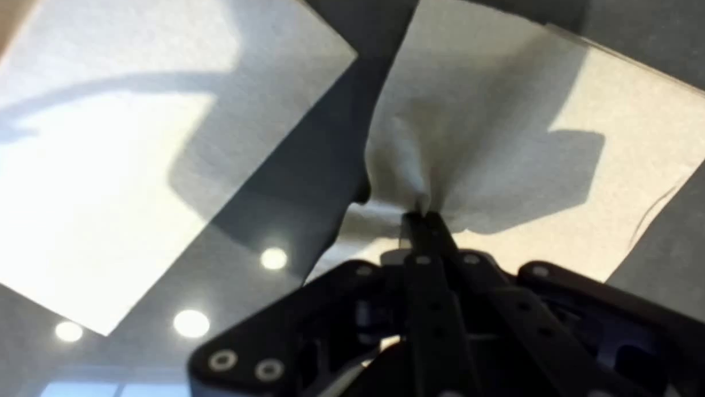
- Say which is more distant from the camera: the spot at pixel (20, 232) or the spot at pixel (427, 247).
- The spot at pixel (20, 232) is the farther one.
- Say which is more distant from the camera: the spot at pixel (503, 87) or the spot at pixel (146, 387).
- The spot at pixel (146, 387) is the farther one.
- Estimate, in the real 3D scene, the distance from the spot at pixel (20, 232) to the spot at pixel (71, 116). Use centimetres.
- 5.3 centimeters
- Not the pixel distance, the real one: how far is the spot at pixel (427, 247) from the spot at pixel (146, 387)? Use centimetres.
- Looks like 16.5 centimeters.
- Camera distance of the spot at pixel (8, 141)? Use centimetres.
- About 14.5 centimeters from the camera.
- Looking at this photo, what's the depth of the spot at pixel (300, 55)? Use centimetres.
- That's 14.2 centimeters.
- distance camera the spot at pixel (71, 116)
Use centimetres.
- Looks like 14.5 centimeters.
